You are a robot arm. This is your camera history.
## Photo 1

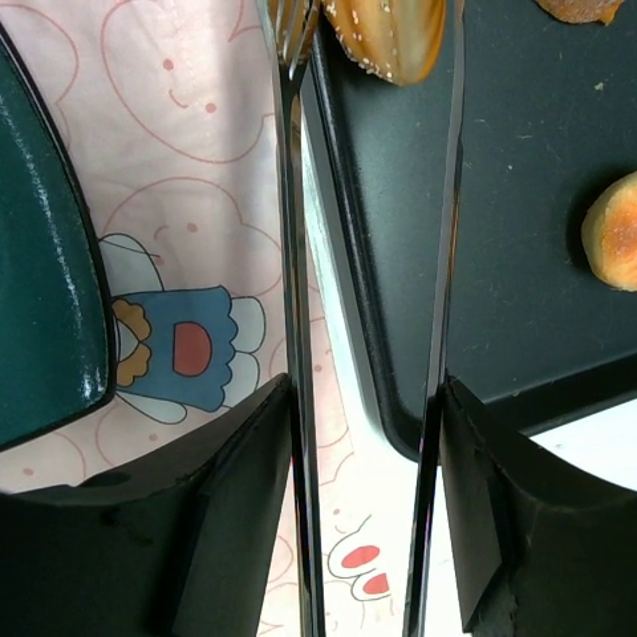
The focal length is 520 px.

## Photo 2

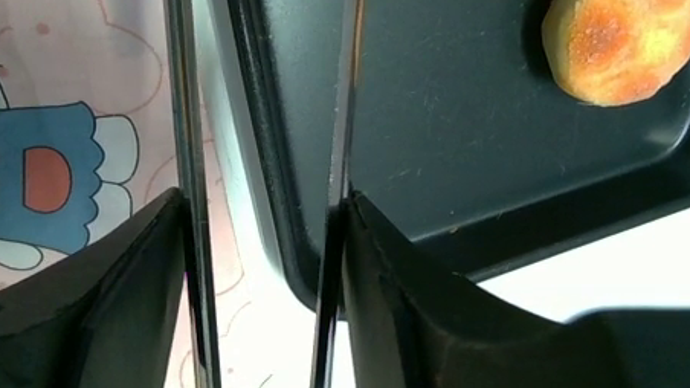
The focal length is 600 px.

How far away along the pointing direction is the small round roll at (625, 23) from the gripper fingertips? 9.4 centimetres.
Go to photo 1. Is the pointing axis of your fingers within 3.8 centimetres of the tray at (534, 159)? Nope.
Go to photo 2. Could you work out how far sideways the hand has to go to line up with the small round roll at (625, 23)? Right 13.3 centimetres.
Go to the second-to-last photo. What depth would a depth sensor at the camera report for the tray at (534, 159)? 26.2 centimetres.
